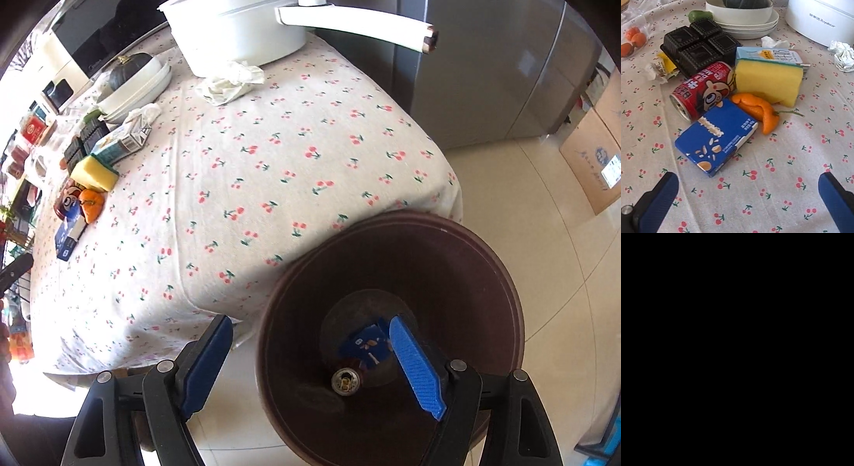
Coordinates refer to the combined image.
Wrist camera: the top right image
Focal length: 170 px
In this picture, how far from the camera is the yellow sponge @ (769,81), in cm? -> Estimated at 20.6 cm.
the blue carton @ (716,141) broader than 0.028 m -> yep
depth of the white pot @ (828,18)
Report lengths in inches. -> It's roughly 11.2 in from the lens.
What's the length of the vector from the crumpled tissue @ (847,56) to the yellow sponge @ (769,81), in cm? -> Estimated: 22.8 cm.
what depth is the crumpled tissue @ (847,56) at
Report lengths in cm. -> The crumpled tissue @ (847,56) sits about 29.1 cm away.
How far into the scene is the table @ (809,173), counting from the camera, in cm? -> 20.4 cm or so.
